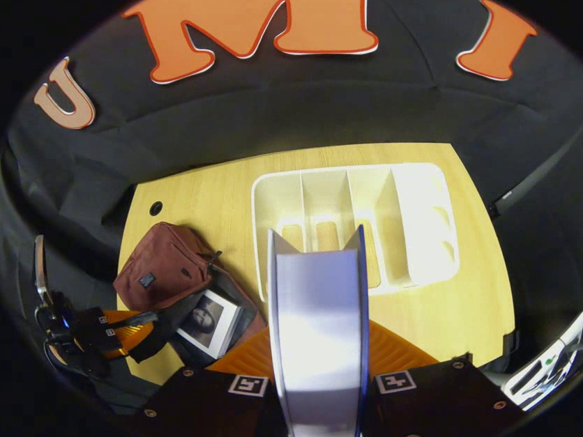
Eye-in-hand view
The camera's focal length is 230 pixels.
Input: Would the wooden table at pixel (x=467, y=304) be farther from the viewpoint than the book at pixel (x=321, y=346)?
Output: Yep
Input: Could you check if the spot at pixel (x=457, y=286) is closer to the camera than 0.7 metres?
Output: Yep
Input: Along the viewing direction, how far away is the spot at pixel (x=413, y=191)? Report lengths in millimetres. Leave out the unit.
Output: 353
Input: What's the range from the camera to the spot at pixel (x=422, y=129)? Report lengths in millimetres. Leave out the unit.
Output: 489
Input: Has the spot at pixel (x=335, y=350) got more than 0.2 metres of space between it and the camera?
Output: Nope
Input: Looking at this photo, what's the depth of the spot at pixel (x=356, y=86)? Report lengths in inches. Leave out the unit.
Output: 13.1
